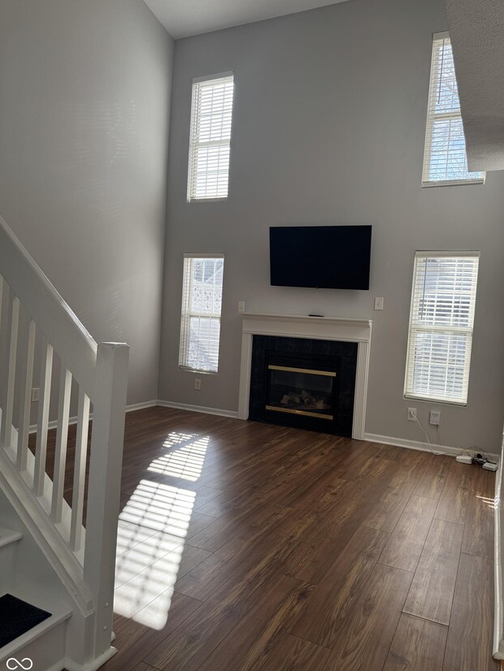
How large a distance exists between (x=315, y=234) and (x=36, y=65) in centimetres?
300

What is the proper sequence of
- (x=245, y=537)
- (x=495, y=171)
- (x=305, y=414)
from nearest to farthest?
(x=245, y=537)
(x=495, y=171)
(x=305, y=414)

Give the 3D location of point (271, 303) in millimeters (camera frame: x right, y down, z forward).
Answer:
(219, -367, 5611)

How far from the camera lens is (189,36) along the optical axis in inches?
238

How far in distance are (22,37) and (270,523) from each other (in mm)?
4286

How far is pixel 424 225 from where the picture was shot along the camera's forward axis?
482cm

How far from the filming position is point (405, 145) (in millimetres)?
4915

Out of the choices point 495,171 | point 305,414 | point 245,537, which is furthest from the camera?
point 305,414

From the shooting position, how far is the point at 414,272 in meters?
4.88

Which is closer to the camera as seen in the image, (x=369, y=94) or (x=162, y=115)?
(x=369, y=94)

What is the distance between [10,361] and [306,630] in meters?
1.59

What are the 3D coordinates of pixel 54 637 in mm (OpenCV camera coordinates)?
(-645, 984, 1595)

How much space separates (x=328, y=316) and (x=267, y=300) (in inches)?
29.8

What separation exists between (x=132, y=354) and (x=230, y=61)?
12.0 feet

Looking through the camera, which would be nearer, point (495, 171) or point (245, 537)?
point (245, 537)

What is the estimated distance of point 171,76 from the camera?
615 centimetres

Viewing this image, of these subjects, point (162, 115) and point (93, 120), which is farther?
point (162, 115)

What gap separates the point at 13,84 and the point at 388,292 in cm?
385

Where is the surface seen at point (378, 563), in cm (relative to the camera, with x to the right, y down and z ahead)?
(65, 117, 252)

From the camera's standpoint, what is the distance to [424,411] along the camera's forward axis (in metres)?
4.82

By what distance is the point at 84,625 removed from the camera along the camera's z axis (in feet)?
5.28

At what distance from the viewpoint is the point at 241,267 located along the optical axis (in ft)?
18.9

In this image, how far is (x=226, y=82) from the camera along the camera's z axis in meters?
5.90
